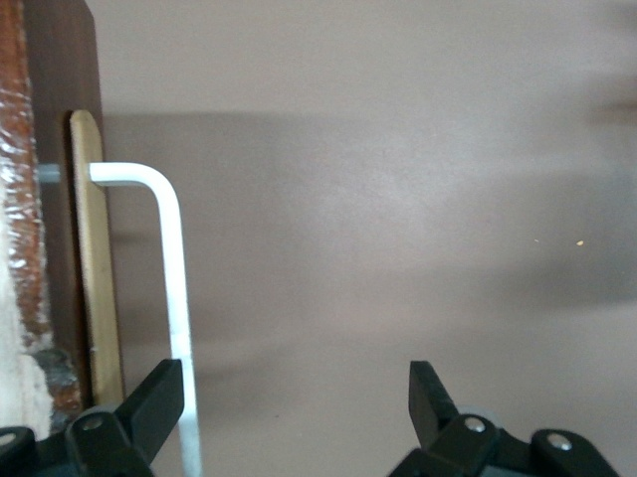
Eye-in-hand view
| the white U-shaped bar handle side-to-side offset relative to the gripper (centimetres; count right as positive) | -7 |
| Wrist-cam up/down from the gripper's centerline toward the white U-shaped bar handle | up |
